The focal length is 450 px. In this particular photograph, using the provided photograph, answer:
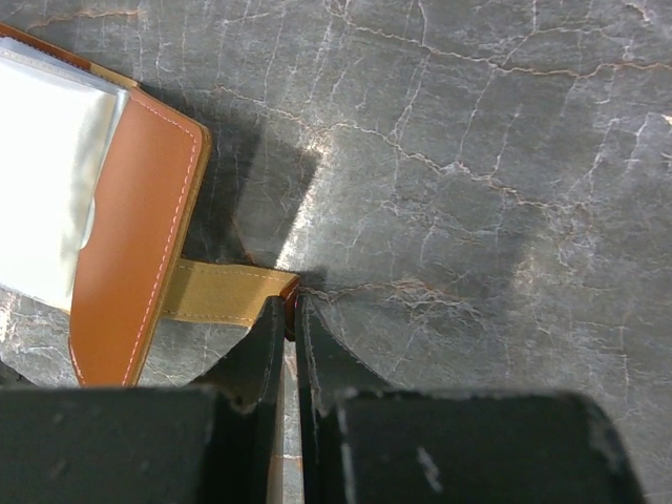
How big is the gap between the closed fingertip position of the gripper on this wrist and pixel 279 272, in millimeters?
16

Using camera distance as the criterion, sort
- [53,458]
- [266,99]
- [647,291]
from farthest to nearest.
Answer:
[266,99], [647,291], [53,458]

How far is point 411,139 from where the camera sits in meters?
0.145

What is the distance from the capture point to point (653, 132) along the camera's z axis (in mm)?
128

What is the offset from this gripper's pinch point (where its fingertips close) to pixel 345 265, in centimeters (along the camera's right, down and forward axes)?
(1.8, -1.3, 0.6)

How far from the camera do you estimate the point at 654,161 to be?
0.129 m

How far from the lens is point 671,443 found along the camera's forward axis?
0.136 meters

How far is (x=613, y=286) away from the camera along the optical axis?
0.442 ft

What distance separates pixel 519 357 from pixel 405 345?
0.034 metres

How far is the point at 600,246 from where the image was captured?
134 millimetres

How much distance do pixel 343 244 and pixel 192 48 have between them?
90mm

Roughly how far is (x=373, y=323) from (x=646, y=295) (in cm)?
7.8

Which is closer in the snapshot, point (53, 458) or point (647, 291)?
point (53, 458)

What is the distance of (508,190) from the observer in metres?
0.139

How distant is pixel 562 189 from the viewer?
13.5 cm

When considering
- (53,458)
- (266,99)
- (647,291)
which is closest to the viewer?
(53,458)

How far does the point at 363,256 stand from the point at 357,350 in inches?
1.28

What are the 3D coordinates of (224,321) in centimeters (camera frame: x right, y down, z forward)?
(-4.1, 2.5, 16.1)

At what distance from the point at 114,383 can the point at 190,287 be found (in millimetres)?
39

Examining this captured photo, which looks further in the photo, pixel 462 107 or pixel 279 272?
pixel 279 272

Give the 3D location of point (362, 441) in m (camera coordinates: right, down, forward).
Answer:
(0.002, 0.013, 0.032)

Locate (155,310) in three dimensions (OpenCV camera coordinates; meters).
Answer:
(-0.052, 0.017, 0.127)

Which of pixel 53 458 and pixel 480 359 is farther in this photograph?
pixel 480 359

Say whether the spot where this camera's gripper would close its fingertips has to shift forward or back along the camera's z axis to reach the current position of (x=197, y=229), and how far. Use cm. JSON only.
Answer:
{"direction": "forward", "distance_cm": 2.0}

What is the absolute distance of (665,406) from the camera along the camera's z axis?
0.135 metres

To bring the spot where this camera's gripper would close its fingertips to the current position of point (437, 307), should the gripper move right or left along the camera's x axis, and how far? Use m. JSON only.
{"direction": "right", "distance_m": 0.047}

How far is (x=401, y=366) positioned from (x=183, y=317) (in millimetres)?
77
